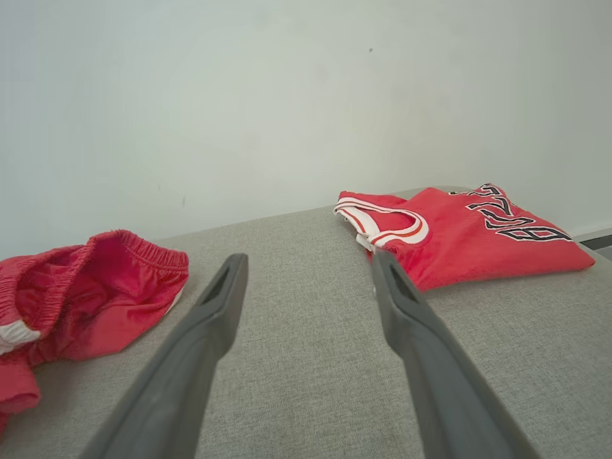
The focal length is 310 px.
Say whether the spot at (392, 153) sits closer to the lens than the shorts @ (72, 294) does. no
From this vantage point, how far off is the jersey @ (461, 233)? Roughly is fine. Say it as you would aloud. two hundred seventy-one millimetres
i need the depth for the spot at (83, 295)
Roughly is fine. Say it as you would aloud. two hundred fifty-three millimetres
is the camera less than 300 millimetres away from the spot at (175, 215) no
